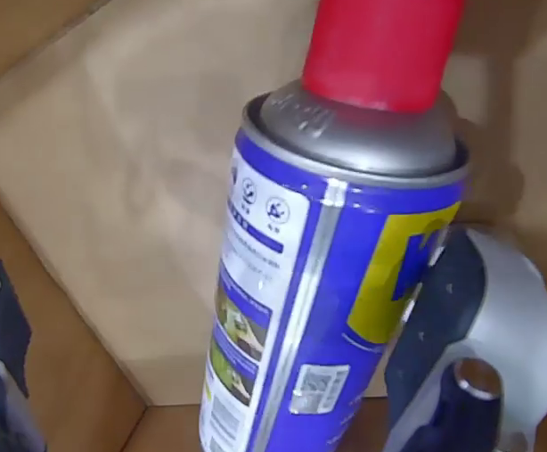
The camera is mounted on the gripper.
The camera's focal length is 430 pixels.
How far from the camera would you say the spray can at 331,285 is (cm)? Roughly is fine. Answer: I'd say 11 cm.
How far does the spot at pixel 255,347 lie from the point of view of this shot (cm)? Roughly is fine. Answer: Looks like 13 cm.
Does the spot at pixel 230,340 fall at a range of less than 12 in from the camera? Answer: yes
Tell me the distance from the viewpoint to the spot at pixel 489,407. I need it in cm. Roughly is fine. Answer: Close to 8 cm.
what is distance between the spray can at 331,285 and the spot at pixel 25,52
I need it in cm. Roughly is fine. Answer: About 15 cm.
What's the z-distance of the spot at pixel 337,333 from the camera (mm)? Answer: The spot at pixel 337,333 sits about 118 mm away.
